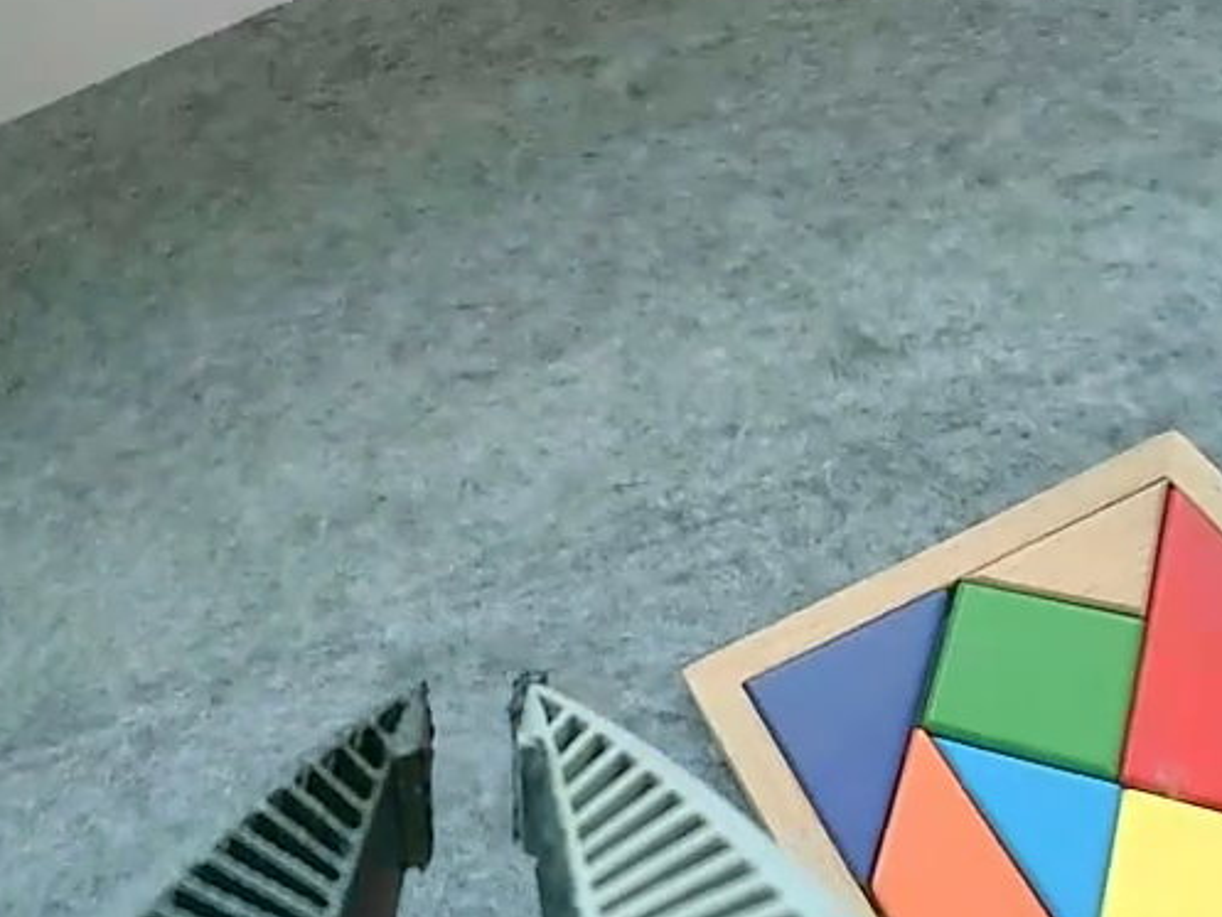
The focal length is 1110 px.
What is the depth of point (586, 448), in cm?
29.1
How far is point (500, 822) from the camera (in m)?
0.246
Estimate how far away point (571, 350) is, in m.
0.310
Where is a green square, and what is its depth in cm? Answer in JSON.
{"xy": [1033, 682], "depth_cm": 22.2}
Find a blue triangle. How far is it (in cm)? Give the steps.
Location: (1056, 817)
Edge pixels: (1008, 854), (1113, 784)
Span in the image = sqrt((1113 - 1008)^2 + (854 - 784)^2) = 126 px
Physical span: about 2.4 cm
Distance from the camera = focal length * physical span / span in the image = 1110 * 2.4 / 126 = 21.1 cm
